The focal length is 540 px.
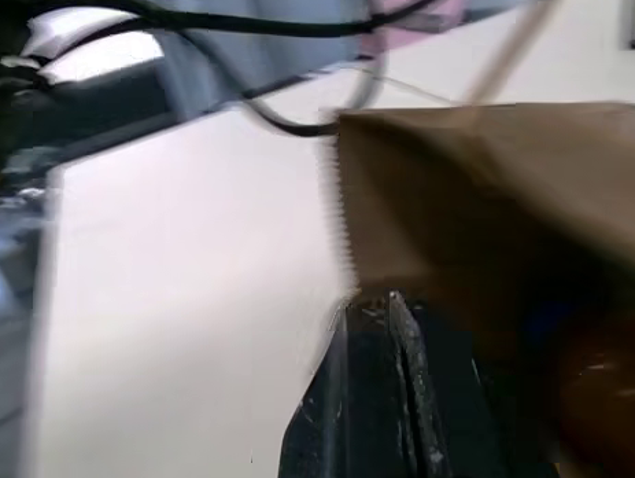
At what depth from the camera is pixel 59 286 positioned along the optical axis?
396 millimetres

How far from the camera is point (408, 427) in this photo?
0.061m

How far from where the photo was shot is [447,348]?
2.77 inches

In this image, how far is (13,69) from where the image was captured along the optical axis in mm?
196

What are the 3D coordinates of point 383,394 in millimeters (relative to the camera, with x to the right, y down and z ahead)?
(8, 19, 64)

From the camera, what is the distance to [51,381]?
305 mm

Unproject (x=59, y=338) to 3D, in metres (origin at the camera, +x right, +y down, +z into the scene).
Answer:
(-0.162, 0.063, 0.341)

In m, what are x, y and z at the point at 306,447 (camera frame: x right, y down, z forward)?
(-0.001, 0.024, 0.062)

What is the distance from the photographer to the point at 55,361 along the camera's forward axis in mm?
320

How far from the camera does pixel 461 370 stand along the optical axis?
0.219 feet

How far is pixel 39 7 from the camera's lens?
7.47 inches

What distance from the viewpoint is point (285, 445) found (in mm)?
64
